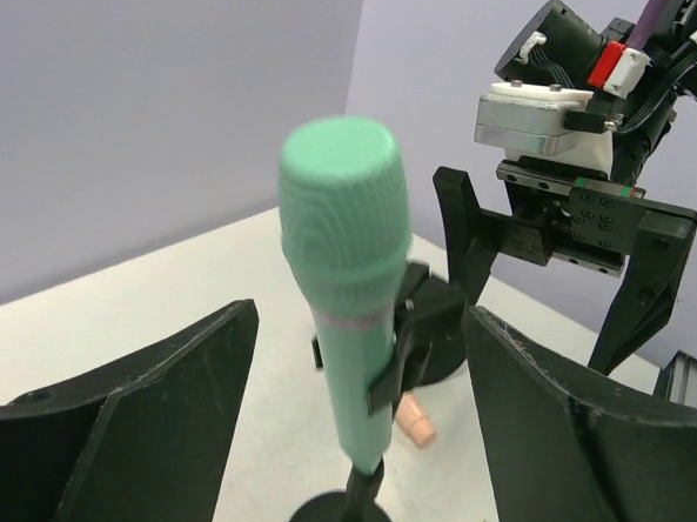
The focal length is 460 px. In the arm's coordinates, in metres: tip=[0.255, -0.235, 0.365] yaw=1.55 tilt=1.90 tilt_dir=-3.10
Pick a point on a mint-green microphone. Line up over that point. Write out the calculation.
Mint-green microphone: pixel (346, 327)
Spot straight below the gripper: (358, 313)
Error right in the image ≈ -0.002 m
Error up in the image ≈ 0.013 m, ignoring height (the point only appears below the landing spot because of the viewpoint)
Image right, in the arm's axes = (cos(yaw), sin(yaw)) = (cos(1.55), sin(1.55)) = (0.021, 1.000)
Image up, in the arm's axes = (-sin(yaw), cos(yaw)) = (-1.000, 0.021)
Move = error right × image right + error up × image up = -0.002 × (0.021, 1.000) + 0.013 × (-1.000, 0.021) = (-0.013, -0.002) m
Goal = tip + move = (0.255, -0.235) + (-0.013, -0.002) = (0.242, -0.237) m
Length of the move = √((-0.013)² + (-0.002)²) = 0.013 m
Lined up before the move (within 0.02 m)? 0.013 < 0.02, so yes
